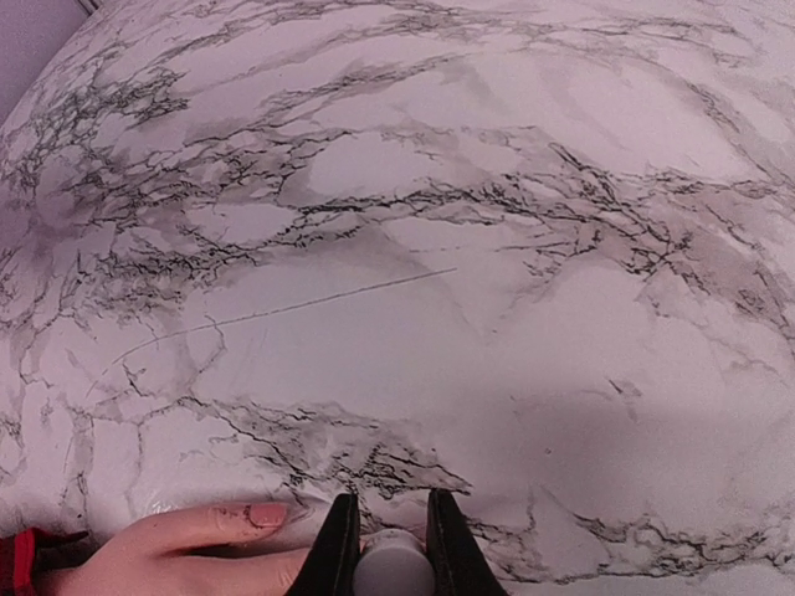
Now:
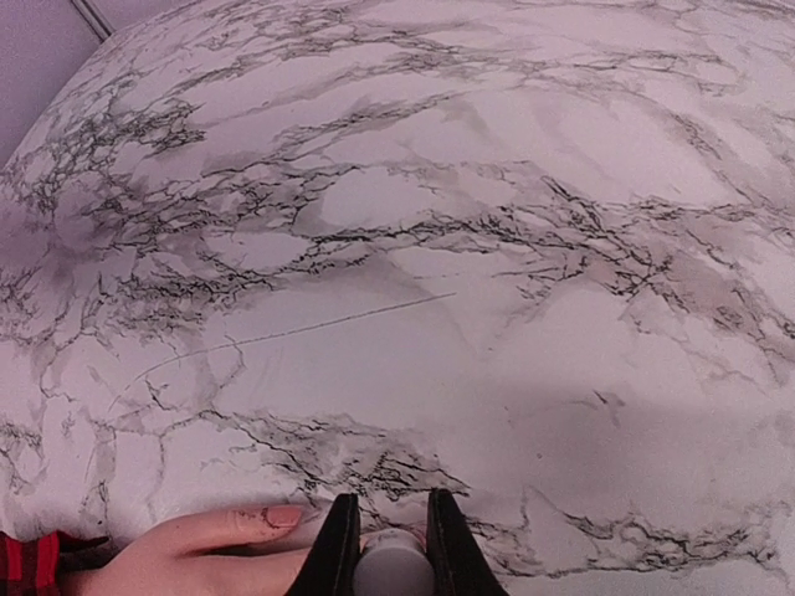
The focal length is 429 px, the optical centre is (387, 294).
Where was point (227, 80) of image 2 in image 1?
[214, 46]
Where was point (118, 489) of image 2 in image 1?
[96, 481]
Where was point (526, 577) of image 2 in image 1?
[531, 584]
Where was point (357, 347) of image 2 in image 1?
[346, 327]
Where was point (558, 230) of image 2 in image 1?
[568, 201]
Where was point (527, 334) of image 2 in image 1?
[535, 315]
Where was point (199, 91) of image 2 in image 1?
[184, 59]
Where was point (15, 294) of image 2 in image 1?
out of view
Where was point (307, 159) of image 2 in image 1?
[295, 125]
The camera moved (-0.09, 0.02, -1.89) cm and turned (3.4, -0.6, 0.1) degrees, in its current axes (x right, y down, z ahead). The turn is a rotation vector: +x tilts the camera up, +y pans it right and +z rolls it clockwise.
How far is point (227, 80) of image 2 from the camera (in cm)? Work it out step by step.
In image 1: (214, 46)
Lens distortion: too large to triangulate
Depth by eye: about 34.2 cm
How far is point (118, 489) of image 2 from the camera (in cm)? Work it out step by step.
In image 1: (96, 481)
Lens distortion: too large to triangulate
Depth by eye: about 19.1 cm
